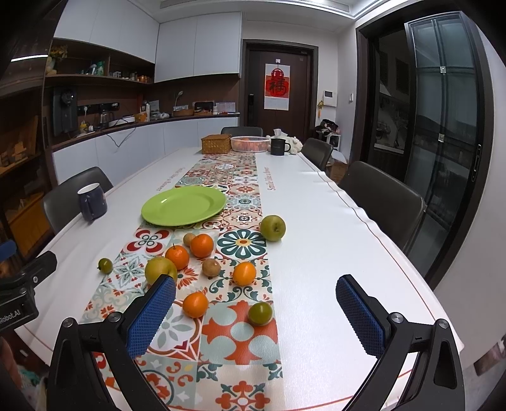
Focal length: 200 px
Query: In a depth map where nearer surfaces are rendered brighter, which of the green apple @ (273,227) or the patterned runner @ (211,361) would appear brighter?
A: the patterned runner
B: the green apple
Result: A
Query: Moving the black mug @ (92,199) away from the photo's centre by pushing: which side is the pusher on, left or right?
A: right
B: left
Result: A
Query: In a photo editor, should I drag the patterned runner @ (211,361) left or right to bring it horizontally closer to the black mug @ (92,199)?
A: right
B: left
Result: B
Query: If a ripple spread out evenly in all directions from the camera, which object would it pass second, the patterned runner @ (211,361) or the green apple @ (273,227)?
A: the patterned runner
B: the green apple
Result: B
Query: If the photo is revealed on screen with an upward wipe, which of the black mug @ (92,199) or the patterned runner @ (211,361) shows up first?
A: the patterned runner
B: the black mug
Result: A
